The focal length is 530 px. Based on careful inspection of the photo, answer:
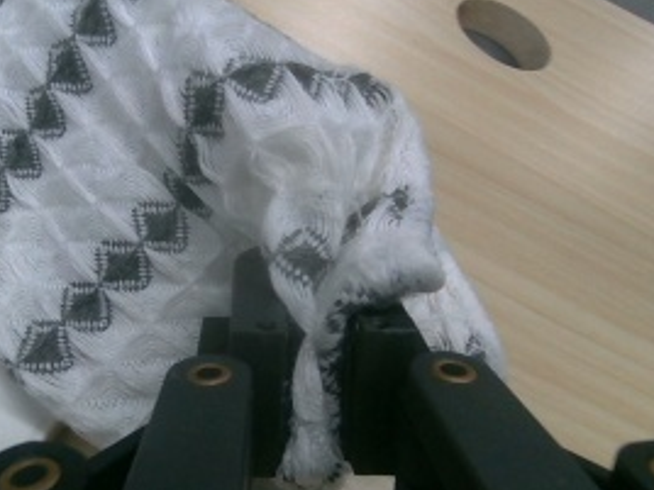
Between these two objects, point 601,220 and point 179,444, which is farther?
point 601,220

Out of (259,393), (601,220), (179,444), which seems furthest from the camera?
(601,220)

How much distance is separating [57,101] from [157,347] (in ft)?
0.16

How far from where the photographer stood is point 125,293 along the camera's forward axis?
0.09 m

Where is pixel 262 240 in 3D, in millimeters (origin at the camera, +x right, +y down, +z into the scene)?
(-10, -1, 81)

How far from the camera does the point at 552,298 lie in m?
0.19

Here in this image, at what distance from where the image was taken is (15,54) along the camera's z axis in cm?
9.2

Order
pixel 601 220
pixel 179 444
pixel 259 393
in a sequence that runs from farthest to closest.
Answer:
pixel 601 220 > pixel 259 393 > pixel 179 444

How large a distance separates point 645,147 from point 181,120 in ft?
0.76

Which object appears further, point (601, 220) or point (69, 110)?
point (601, 220)

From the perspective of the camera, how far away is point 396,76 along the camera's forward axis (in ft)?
0.72

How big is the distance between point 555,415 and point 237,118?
0.13 meters

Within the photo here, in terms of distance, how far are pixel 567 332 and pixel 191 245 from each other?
0.14m

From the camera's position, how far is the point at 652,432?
0.564 feet

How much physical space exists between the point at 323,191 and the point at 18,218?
0.06 meters

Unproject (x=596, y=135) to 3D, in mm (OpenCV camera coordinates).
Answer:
(114, -47, 245)

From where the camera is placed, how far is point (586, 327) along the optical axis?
7.26 inches

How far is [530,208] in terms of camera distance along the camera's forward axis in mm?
205

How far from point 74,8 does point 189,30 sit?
0.02 metres

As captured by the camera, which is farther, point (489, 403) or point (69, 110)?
point (69, 110)

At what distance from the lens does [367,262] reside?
0.08 meters

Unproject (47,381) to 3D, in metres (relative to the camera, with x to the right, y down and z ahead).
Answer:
(-0.046, 0.023, 0.082)

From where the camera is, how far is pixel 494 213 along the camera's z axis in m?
0.20
